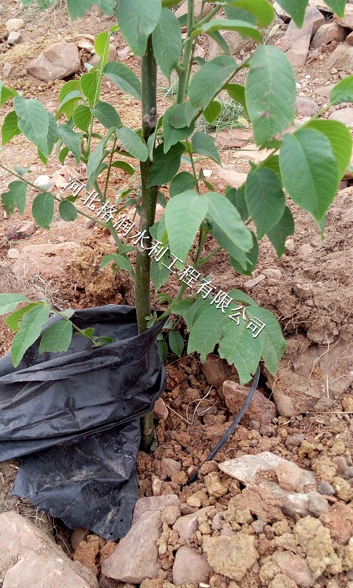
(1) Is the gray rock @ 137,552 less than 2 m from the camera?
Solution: Yes.
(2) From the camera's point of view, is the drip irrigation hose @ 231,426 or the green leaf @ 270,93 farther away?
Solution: The drip irrigation hose.
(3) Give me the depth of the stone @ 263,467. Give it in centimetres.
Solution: 100 cm.
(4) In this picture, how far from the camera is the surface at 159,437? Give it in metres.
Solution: 1.24 m.
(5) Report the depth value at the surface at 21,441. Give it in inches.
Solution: 42 in.
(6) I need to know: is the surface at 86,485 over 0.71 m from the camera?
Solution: Yes.
